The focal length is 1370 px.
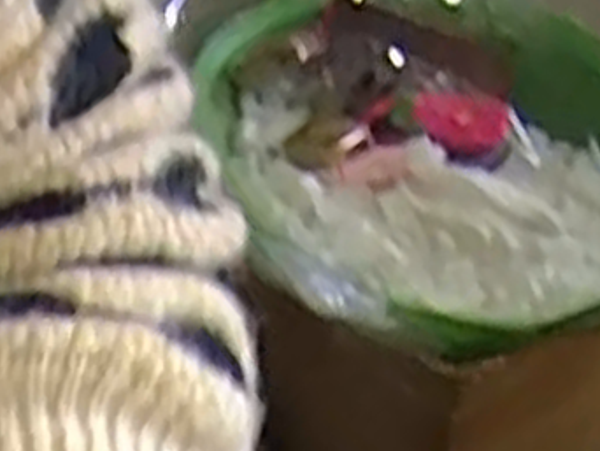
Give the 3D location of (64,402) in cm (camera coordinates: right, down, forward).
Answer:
(-4.6, 3.4, 26.6)

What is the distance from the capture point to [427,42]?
1101 mm

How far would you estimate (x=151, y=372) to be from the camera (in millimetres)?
275

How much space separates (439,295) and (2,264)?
25.31 inches

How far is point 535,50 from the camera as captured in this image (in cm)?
110.3

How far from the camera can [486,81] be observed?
1.081 m

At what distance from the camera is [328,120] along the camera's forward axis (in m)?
1.042

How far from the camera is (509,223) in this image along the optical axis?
0.935m

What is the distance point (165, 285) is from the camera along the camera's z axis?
0.298m

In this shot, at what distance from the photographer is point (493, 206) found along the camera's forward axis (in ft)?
3.105

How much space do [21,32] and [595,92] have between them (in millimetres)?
845

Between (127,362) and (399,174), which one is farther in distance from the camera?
(399,174)

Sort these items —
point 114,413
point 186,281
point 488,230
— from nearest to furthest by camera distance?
point 114,413
point 186,281
point 488,230

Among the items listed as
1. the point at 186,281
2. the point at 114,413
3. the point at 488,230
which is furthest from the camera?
the point at 488,230

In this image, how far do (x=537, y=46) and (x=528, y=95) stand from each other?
0.140ft

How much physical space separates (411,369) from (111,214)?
1.931ft

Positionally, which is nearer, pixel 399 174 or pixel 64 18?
pixel 64 18

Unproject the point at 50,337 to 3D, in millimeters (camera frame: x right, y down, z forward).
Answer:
(-49, 22, 270)

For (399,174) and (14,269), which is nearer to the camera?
(14,269)

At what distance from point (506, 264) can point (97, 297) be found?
671 millimetres

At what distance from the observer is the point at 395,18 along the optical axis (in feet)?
3.626

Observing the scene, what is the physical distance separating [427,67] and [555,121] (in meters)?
0.135

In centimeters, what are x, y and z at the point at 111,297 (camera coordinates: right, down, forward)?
(-3.9, 1.5, 28.7)
